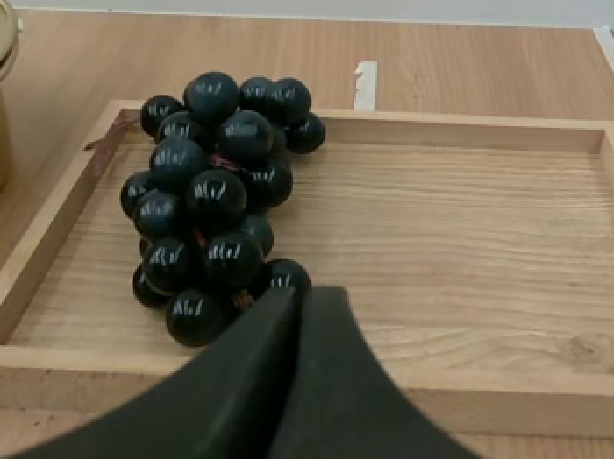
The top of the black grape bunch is 0.06 m above the table.
